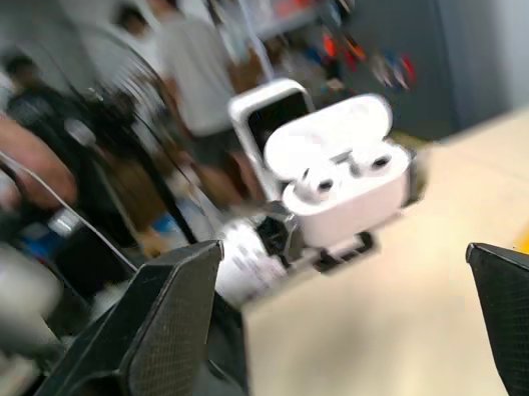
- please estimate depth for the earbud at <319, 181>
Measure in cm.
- Around 20.1 cm.
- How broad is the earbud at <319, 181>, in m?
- Somewhere near 0.018 m.
